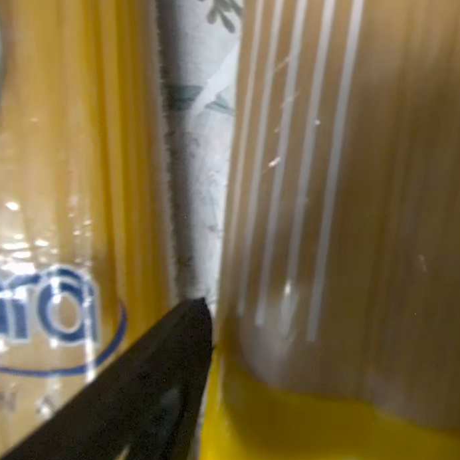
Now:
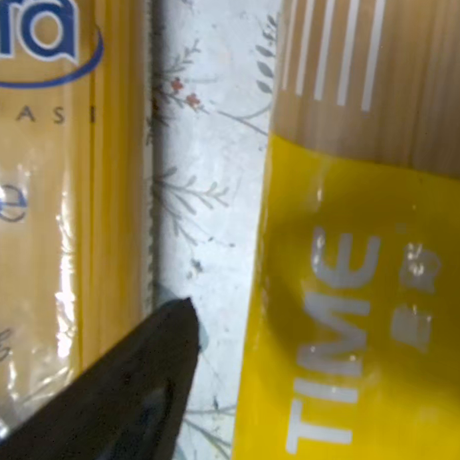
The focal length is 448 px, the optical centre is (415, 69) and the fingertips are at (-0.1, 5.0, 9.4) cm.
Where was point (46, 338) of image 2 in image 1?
out of view
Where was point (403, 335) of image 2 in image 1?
out of view
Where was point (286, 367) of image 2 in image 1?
out of view
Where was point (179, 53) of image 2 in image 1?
[210, 285]
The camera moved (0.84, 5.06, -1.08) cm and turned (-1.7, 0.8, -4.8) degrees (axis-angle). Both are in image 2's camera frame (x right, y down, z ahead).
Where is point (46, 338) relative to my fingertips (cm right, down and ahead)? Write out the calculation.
Same point in image 1: out of view, so can't triangulate
Depth by eye ≈ 11.8 cm
Right of the camera ≈ -9.7 cm
Down from the camera ≈ 6.7 cm
From the fingertips = (right, down, depth) - fingertips = (-9.7, 6.7, 11.8) - (-0.1, 5.0, 9.4) = (-9.6, 1.7, 2.4) cm
Between the fingers? no
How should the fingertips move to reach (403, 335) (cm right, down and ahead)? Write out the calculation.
Same point in image 1: out of view, so can't triangulate
Depth by eye ≈ 8.9 cm
Right of the camera ≈ -0.2 cm
Down from the camera ≈ 5.0 cm
From the fingertips = (right, down, depth) - fingertips = (-0.2, 5.0, 8.9) - (-0.1, 5.0, 9.4) = (-0.1, 0.0, -0.5) cm
Between the fingers? yes
